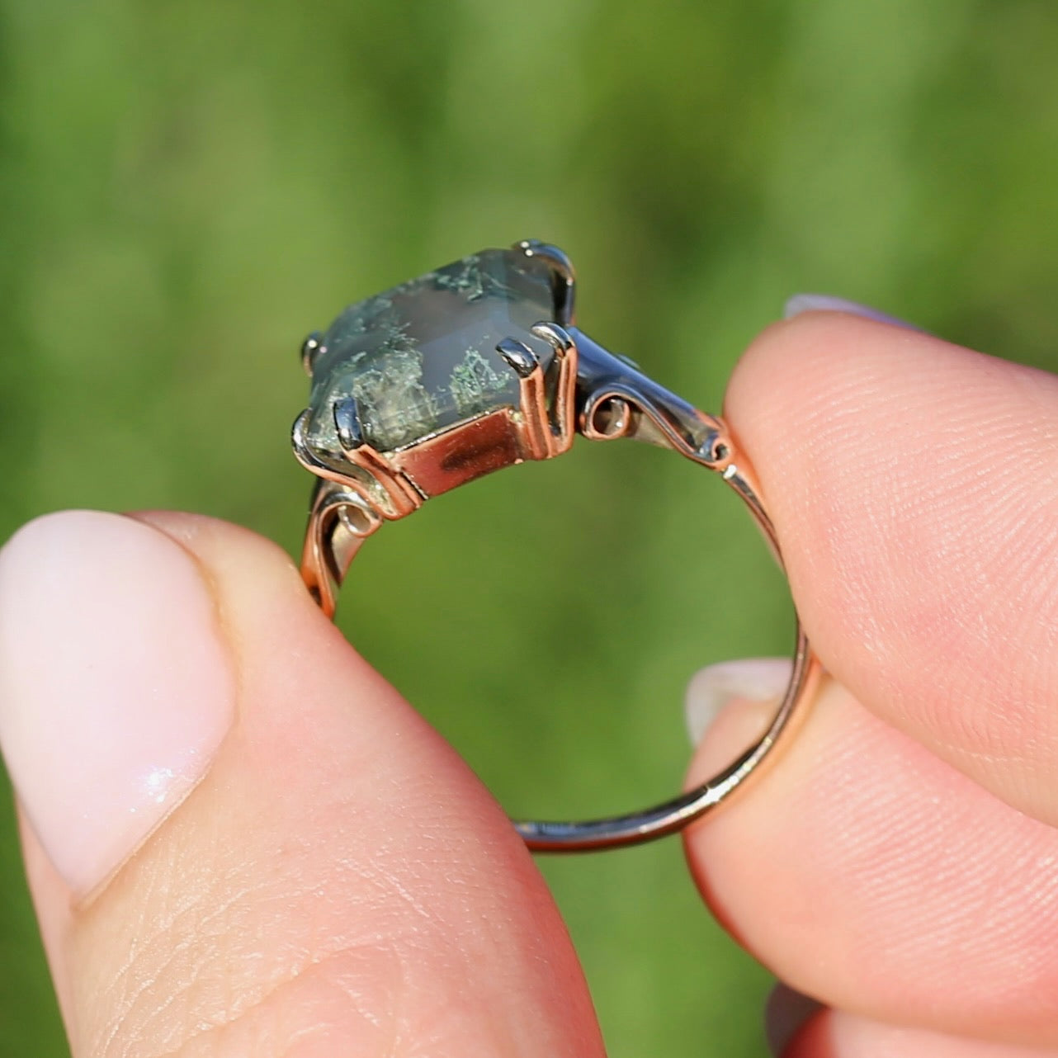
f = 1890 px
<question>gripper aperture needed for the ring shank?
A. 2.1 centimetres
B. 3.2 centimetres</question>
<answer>A</answer>
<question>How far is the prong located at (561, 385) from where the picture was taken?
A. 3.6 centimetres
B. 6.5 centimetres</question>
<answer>B</answer>
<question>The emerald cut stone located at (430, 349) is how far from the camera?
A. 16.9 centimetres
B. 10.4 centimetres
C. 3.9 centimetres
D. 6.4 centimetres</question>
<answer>D</answer>
